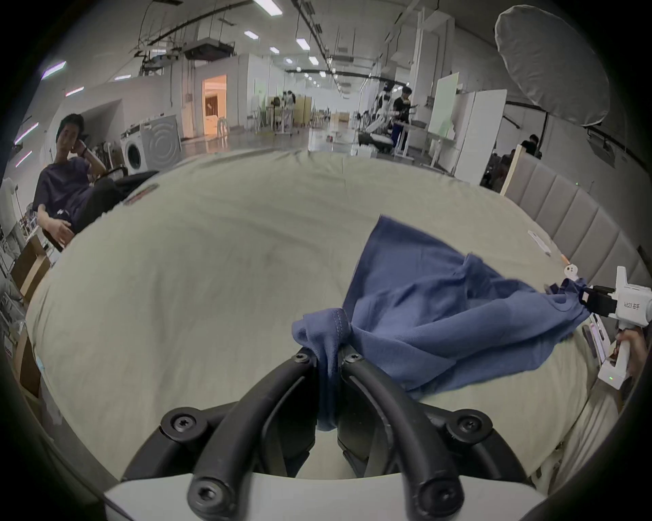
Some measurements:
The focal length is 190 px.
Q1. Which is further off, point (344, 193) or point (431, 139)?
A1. Point (431, 139).

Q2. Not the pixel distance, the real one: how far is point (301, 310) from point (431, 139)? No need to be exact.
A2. 5276 mm.

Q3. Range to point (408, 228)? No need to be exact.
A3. 333 mm.

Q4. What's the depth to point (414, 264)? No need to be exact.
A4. 273 mm.

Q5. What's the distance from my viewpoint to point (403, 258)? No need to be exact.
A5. 281 mm.

